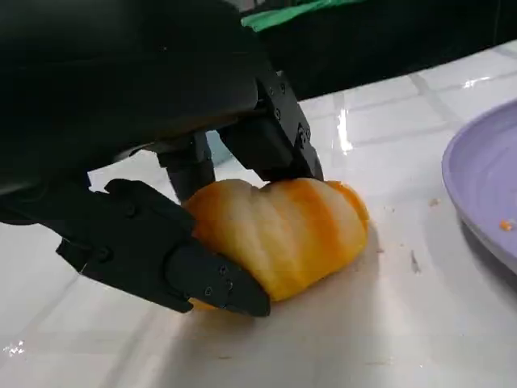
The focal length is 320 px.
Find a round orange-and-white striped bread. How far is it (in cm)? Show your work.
Position in the image: (293, 232)
Edges: (275, 183), (277, 300)
Size in pixels = √((277 - 275)² + (300 - 183)²) = 117 px
True size ≈ 4.7 cm
Distance from the camera = focal length × true size / size in pixels = 320 × 4.7 / 117 = 12.9 cm
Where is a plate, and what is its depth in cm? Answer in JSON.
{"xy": [480, 158], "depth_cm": 16.6}
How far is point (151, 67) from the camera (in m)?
0.065
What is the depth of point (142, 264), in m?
0.086
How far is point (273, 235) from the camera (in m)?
0.119
